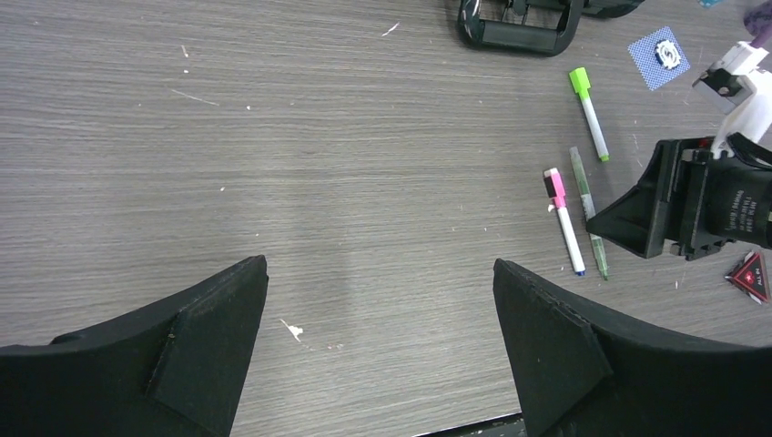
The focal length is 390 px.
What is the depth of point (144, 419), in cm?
7.4
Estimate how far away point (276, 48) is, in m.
0.344
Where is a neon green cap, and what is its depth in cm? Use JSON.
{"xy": [580, 81], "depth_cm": 43.1}
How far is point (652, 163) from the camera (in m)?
0.322
